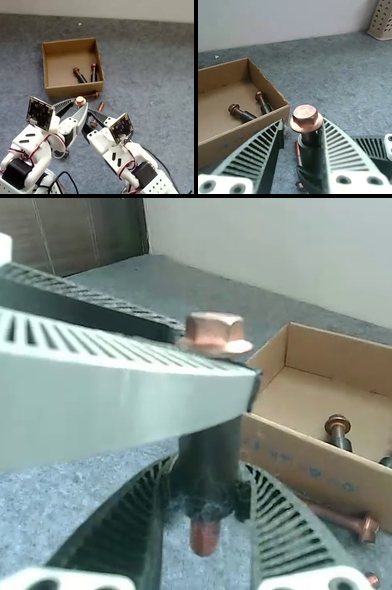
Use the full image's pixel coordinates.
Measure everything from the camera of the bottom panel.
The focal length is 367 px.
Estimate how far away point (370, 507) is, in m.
0.241
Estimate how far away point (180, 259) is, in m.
0.685
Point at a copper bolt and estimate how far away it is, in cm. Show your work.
Location: (213, 334)
Endpoints: (213, 356), (216, 312)
Span in pixels = √((216 - 213)² + (356 - 312)²) = 44 px
Physical span ≈ 1.2 cm
Distance = focal length · physical span / span in pixels = 367 · 1.2 / 44 = 10.0 cm
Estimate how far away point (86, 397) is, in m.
0.054
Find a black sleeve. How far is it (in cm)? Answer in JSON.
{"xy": [203, 460], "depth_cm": 10.3}
